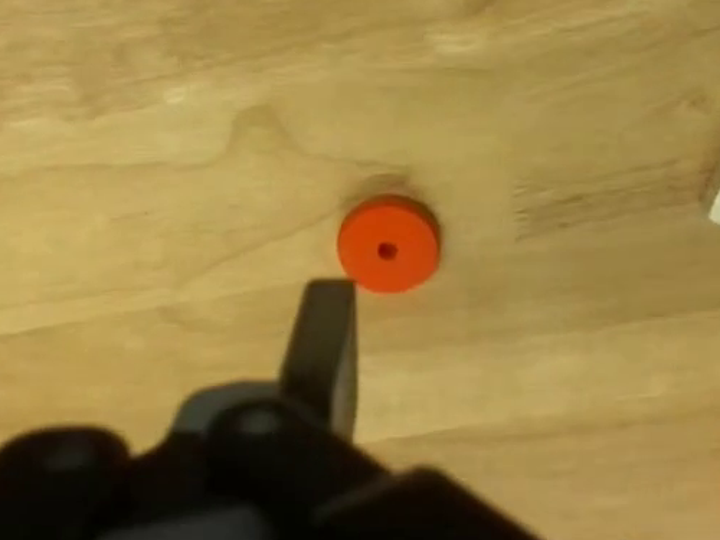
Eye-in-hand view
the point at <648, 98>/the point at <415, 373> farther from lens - the point at <415, 373>
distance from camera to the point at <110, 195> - 39 cm
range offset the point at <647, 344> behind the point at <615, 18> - 6 cm
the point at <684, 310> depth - 40 cm
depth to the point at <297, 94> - 37 cm
